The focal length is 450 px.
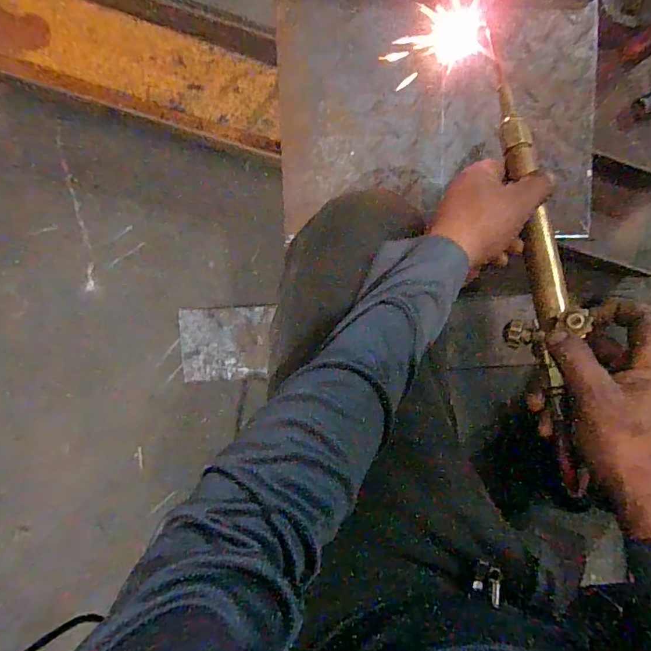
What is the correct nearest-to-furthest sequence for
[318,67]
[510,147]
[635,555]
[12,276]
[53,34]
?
[635,555] < [510,147] < [318,67] < [53,34] < [12,276]

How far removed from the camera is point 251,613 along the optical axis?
0.862ft

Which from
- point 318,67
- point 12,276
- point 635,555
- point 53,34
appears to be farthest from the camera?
point 12,276

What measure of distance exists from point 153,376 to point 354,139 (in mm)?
421

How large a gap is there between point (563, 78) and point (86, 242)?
0.63 meters

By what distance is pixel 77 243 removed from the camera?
63.3 centimetres

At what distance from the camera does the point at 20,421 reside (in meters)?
0.69

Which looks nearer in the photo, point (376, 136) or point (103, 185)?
point (376, 136)

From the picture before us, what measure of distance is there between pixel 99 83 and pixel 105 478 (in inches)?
20.17

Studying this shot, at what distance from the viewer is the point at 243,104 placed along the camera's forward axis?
1.841 feet

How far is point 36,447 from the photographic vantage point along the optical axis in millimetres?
696

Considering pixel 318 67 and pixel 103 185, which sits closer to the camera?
pixel 318 67

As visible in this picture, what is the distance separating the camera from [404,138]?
502 mm

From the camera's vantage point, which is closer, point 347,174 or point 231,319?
point 347,174

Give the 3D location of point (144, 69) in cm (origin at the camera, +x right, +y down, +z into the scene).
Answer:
(-20.9, -30.6, 56.2)

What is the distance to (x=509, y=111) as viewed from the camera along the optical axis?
0.40m

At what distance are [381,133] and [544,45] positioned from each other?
0.714ft

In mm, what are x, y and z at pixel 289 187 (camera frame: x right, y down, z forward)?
(-35, -156, 511)

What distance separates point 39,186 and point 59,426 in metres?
0.33

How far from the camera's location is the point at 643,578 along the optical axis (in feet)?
0.92

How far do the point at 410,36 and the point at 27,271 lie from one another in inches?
22.08

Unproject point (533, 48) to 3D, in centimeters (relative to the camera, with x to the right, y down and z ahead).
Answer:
(24.3, -32.2, 48.6)

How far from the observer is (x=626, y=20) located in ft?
1.71
